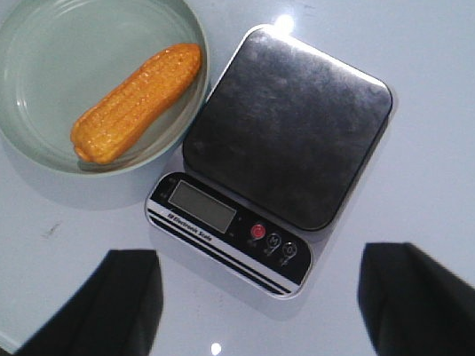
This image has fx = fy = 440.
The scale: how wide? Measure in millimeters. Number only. 138
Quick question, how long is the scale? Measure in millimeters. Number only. 195
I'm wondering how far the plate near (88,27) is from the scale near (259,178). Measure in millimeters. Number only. 226
